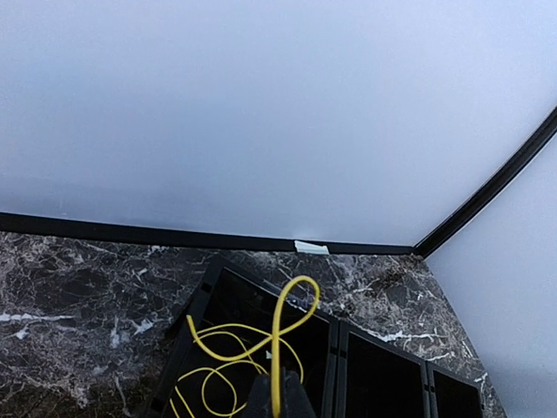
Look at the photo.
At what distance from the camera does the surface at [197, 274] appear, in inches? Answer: 12.3 inches
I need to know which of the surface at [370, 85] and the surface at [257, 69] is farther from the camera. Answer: The surface at [370, 85]
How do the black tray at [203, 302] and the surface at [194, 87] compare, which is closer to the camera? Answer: The black tray at [203, 302]
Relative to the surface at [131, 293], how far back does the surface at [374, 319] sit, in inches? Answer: 6.3 inches
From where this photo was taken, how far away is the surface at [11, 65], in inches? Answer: 6.2 inches
